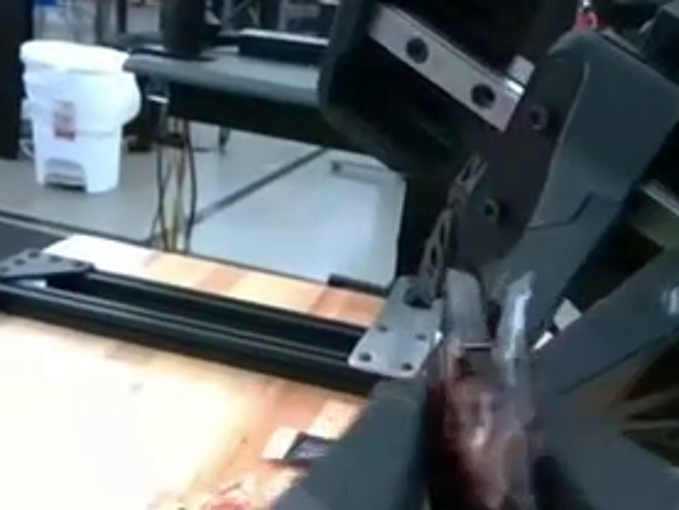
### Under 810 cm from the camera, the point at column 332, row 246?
Yes

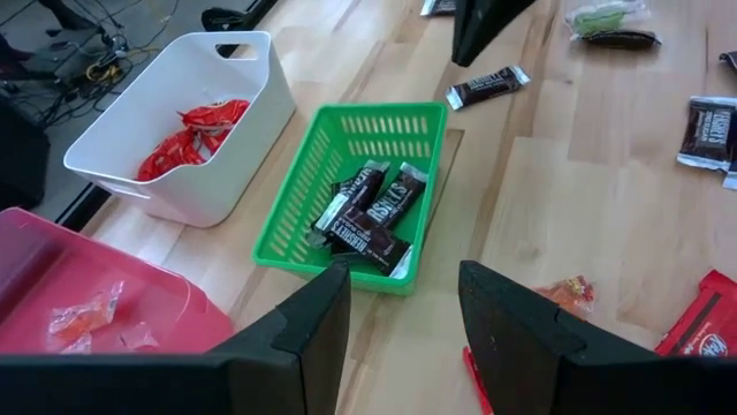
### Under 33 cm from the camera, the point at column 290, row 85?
No

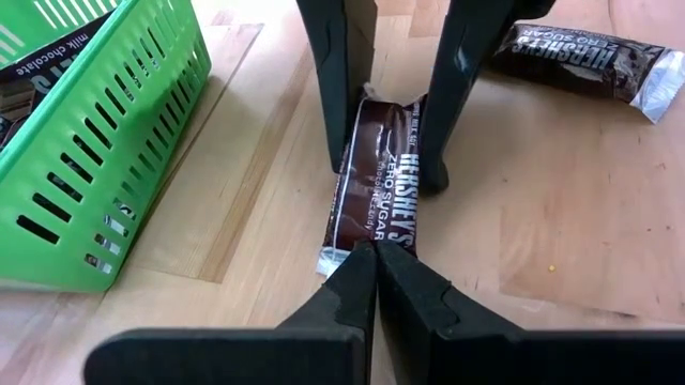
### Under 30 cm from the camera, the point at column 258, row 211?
Yes

